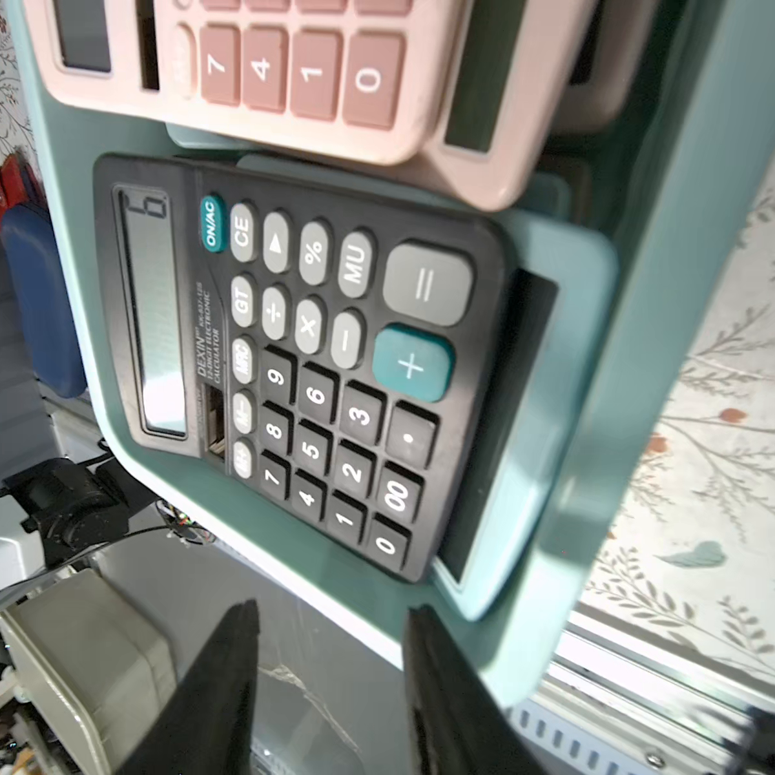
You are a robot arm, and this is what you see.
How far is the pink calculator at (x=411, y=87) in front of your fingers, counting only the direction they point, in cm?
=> 5.6
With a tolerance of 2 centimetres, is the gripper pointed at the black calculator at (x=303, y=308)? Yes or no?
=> No.
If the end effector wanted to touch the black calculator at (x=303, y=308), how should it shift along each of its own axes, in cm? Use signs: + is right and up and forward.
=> [-1.1, 4.5, 7.3]
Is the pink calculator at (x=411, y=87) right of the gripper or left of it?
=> right
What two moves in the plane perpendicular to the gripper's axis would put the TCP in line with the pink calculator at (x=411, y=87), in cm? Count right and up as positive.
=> [1.7, 9.9]
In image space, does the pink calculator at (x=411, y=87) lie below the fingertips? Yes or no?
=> No.
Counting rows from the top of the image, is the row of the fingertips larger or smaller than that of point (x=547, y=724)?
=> Smaller.
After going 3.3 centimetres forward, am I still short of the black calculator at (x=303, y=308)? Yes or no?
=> Yes.
